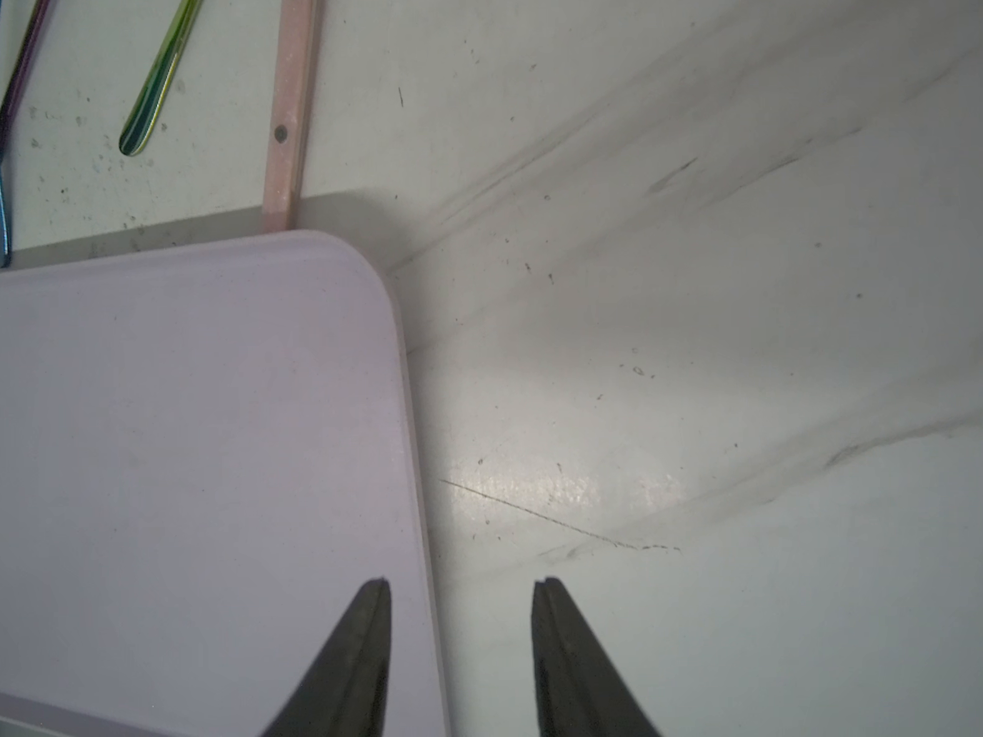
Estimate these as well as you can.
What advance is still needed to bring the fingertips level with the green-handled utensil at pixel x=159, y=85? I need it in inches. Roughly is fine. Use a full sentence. The axial distance from the jaws to the green-handled utensil at pixel x=159, y=85 is 6 in.
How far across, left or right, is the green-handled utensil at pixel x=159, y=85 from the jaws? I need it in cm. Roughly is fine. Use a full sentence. Measured sideways from the fingers, the position of the green-handled utensil at pixel x=159, y=85 is 14 cm left.
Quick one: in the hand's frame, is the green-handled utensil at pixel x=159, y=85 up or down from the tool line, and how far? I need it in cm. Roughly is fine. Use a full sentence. For the arm to point straight at the green-handled utensil at pixel x=159, y=85, its up/down shift in the tool frame is 11 cm up.
